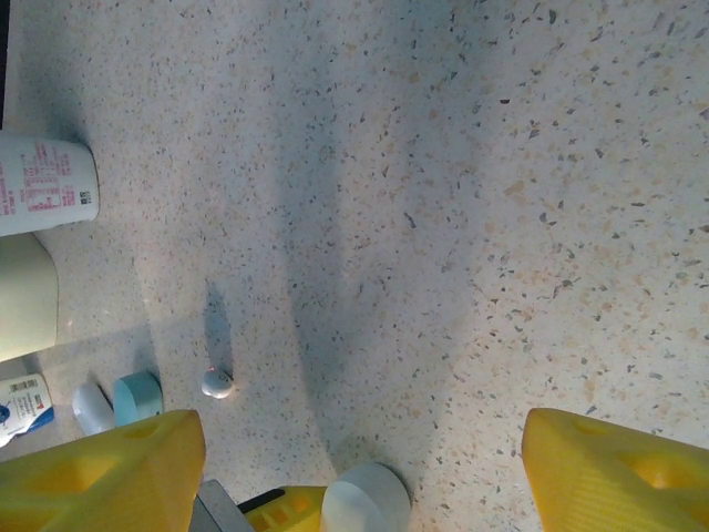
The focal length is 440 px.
Pixel (656, 212) from pixel (273, 87), distance?
[a] 25.6 inches
[b] 7.0 inches
[c] 10.8 inches
[d] 16.6 inches

b

Pixel (134, 74) from pixel (105, 480), distance?
[a] 6.8 inches
[b] 12.2 inches

b

Pixel (589, 300) from pixel (253, 269), distance?
[a] 6.9 inches
[b] 13.9 inches

a

Estimate how far from the lens pixel (105, 480) is.
[a] 2.5 inches
[b] 1.1 inches

a

Would pixel (656, 212) be more than 10 inches from the camera in this shot?
[a] No
[b] Yes

a

How far back from the lens is pixel (134, 74)?
[a] 8.2 inches
[b] 11.7 inches

b

pixel (589, 300) vs pixel (273, 87), which is further away
[a] pixel (273, 87)
[b] pixel (589, 300)

a

